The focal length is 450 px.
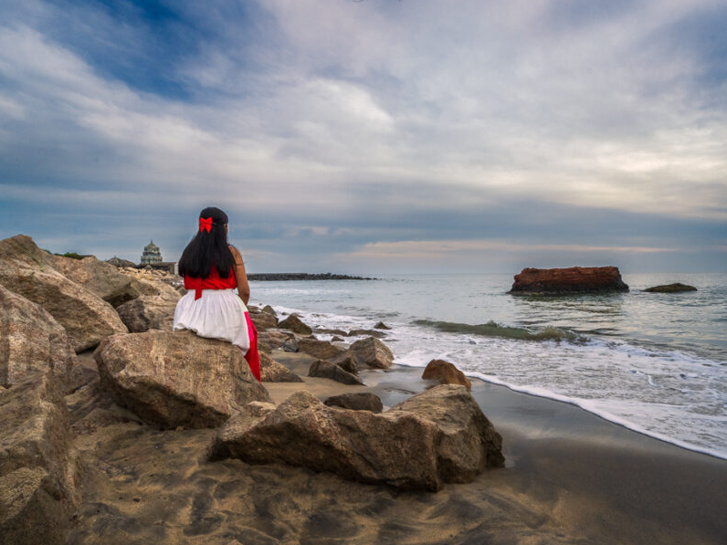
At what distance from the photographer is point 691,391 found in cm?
629

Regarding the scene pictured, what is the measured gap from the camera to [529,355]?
954 cm

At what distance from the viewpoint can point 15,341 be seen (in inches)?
166

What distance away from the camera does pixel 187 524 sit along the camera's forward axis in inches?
102

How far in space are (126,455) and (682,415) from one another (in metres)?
5.73

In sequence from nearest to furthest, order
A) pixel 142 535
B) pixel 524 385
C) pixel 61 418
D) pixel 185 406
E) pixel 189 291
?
pixel 142 535 < pixel 61 418 < pixel 185 406 < pixel 189 291 < pixel 524 385

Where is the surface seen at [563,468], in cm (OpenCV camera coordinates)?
(169, 165, 373)

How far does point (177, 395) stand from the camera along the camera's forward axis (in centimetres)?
378

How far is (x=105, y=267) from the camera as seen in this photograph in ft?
30.3

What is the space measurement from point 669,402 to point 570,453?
107 inches

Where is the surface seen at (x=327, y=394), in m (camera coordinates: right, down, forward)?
(-0.45, 1.57, 5.79)

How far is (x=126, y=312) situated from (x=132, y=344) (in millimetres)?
4407

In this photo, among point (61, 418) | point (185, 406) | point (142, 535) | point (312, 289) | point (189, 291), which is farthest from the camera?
point (312, 289)

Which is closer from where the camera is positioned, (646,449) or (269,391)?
(646,449)

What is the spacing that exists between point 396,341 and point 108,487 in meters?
9.75

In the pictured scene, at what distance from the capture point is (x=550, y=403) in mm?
5722

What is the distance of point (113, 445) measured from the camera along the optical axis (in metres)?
3.46

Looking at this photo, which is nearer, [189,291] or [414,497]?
[414,497]

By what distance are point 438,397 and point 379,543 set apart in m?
1.56

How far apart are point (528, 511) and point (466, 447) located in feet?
2.03

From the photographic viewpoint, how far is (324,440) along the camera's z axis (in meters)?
3.12

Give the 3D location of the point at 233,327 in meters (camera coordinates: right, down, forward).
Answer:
(-1.31, 0.56, 4.62)

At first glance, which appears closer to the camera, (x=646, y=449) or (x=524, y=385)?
(x=646, y=449)
